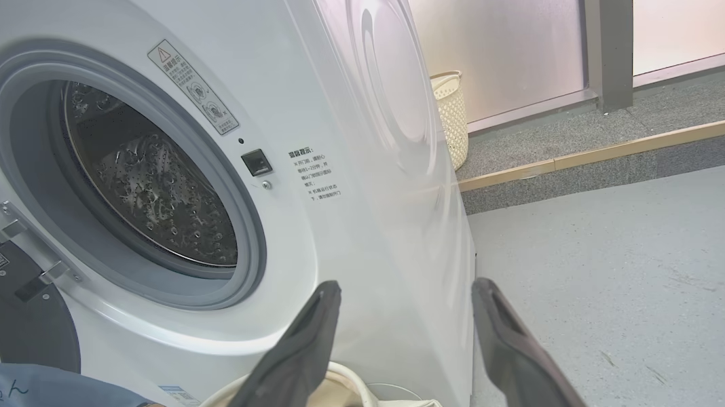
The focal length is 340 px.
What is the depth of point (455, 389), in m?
0.459
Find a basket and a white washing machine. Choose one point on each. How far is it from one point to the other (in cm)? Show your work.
Basket: pixel (444, 81), depth ≈ 88.9 cm
White washing machine: pixel (212, 157), depth ≈ 31.5 cm
Difference in the image plane ≈ 45.3 cm
Depth difference = 88.9 - 31.5 = 57.4 cm
Total distance = √(difference in the image plane² + depth difference²) = √(45.3² + 57.4²) = 73.1 cm
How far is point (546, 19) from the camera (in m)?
1.043
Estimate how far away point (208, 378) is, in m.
0.571
